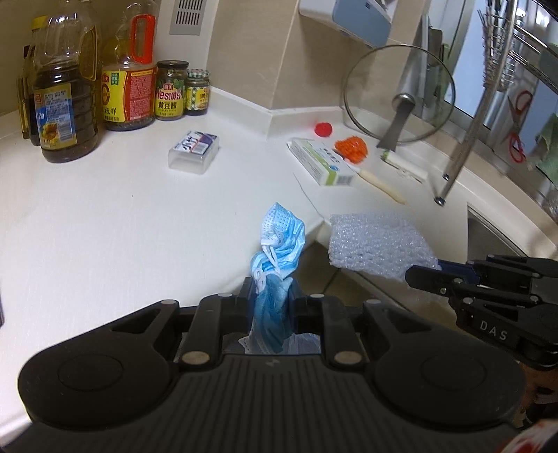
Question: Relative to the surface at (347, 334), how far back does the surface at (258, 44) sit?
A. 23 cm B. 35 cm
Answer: B.

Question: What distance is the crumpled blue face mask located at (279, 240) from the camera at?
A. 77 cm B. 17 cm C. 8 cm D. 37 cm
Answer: B.

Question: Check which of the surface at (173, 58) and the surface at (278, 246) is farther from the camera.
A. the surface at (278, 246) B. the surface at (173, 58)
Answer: B.

